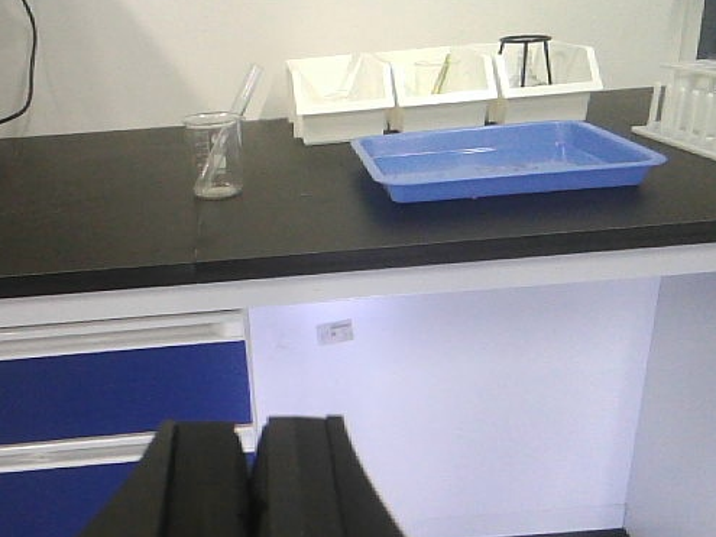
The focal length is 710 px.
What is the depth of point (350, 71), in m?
1.30
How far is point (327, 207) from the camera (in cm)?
84.5
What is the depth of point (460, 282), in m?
0.74
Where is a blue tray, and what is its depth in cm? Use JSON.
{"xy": [541, 157], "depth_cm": 100.8}
